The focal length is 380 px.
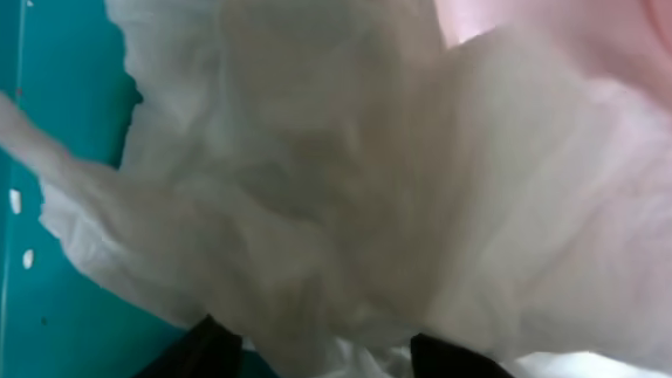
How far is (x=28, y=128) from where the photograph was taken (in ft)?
0.296

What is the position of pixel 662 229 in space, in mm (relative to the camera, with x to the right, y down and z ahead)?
(92, 12, 109)

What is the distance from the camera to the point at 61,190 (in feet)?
0.309

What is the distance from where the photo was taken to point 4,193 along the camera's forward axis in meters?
0.094

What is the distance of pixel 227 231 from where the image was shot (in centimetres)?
10.0

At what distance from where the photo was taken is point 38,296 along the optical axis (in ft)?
0.331

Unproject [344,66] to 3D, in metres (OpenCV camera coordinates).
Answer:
(0.002, -0.030, 0.093)

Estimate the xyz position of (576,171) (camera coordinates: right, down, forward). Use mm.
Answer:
(67, -5, 106)

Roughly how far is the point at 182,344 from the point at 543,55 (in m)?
0.108

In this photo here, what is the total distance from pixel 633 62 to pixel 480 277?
69 mm

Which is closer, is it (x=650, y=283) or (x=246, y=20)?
(x=246, y=20)

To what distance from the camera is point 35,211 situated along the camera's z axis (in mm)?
95

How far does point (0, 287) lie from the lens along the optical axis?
9.9 cm

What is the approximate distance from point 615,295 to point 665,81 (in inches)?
2.35

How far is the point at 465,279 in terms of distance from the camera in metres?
0.106

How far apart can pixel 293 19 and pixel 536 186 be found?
0.078m

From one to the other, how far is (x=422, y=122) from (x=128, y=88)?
0.073 meters

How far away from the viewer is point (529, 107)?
0.102 m

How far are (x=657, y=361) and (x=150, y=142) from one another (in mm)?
156
